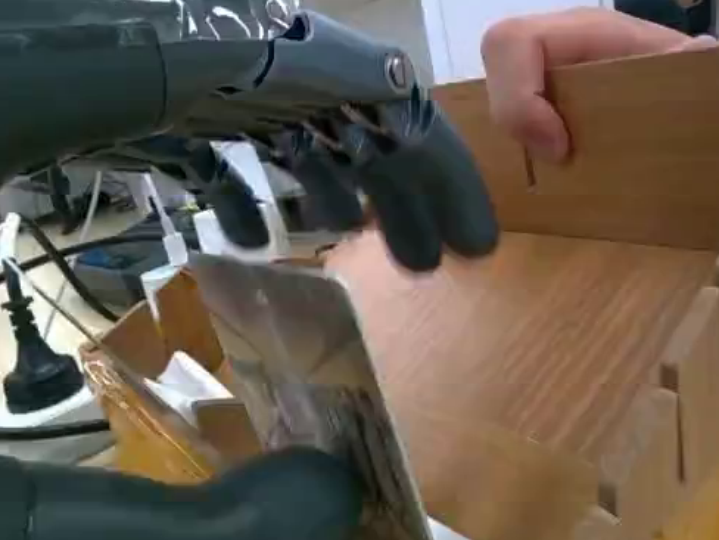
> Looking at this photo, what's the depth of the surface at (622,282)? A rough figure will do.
Close to 21 centimeters.
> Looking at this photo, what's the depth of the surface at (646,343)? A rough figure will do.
Close to 19 centimeters.
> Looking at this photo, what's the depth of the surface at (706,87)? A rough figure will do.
Close to 18 centimeters.
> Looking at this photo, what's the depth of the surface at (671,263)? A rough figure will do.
Close to 21 centimeters.
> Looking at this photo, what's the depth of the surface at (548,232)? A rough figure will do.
Close to 25 centimeters.
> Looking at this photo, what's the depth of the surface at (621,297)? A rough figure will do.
Close to 21 centimeters.
